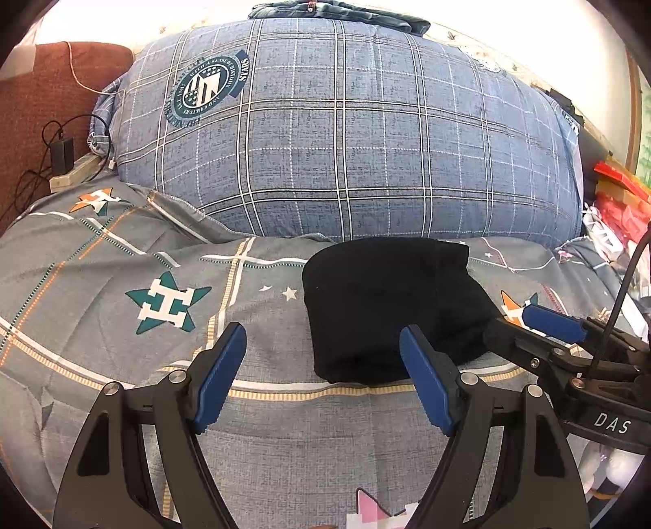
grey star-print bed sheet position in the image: 121,265
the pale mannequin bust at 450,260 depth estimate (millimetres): No pale mannequin bust in this image.
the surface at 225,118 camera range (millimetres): 341
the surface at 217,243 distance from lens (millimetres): 401
